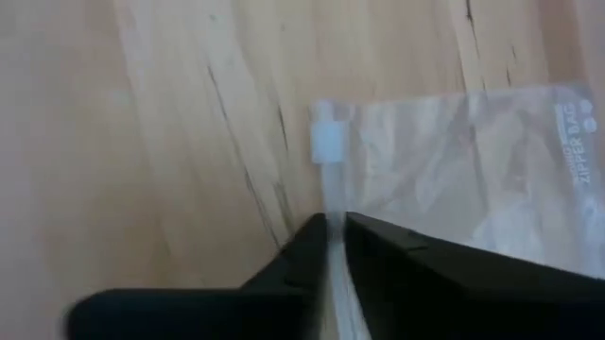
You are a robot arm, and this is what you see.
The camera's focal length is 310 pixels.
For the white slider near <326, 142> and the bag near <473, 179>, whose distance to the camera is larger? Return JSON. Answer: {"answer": "bag"}
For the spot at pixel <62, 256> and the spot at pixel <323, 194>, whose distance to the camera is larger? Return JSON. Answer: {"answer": "spot at pixel <323, 194>"}
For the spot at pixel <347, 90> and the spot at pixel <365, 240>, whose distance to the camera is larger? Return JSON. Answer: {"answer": "spot at pixel <347, 90>"}
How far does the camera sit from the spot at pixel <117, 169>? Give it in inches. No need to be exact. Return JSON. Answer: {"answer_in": 3}
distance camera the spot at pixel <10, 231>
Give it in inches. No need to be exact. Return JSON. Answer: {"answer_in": 3}
